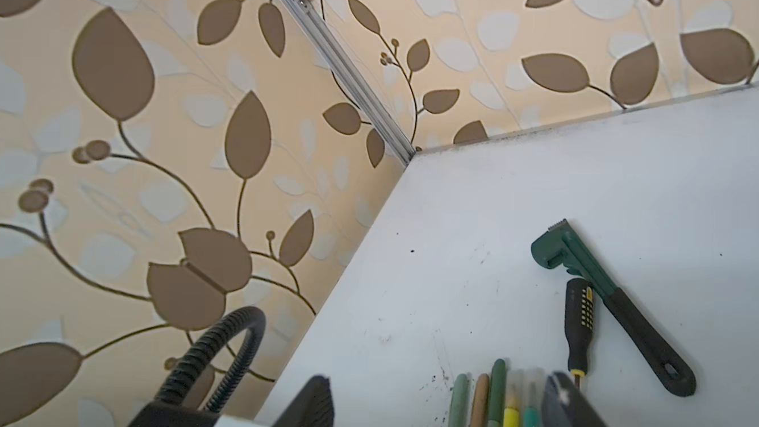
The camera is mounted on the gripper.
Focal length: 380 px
Estimate the left/right move needed to align the gripper with the screwdriver. A rough figure will do.
Right: 0.15m
Tell me the distance from the viewpoint to the screwdriver. A rough figure will do.
0.40m
